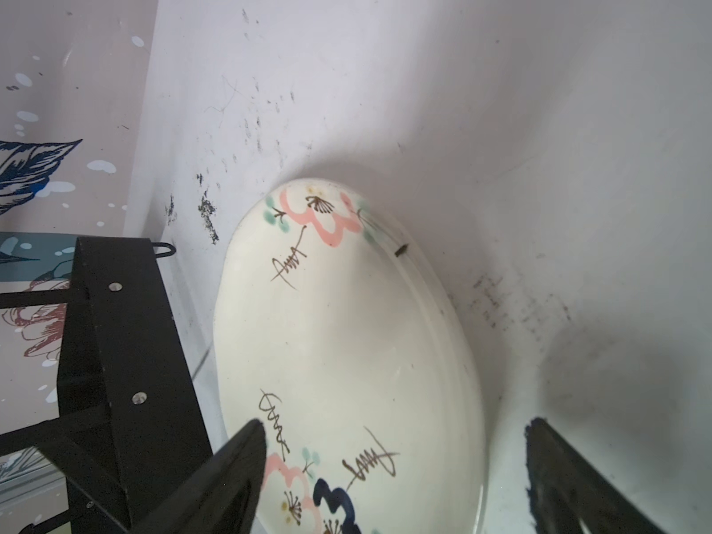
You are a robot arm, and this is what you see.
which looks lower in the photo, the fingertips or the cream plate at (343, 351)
The fingertips.
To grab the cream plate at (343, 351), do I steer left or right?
Left.
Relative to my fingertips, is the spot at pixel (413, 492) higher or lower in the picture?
Lower.
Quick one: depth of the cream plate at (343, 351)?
15.6cm.
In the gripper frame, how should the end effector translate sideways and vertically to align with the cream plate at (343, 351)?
2.6cm to the left and 2.1cm down.
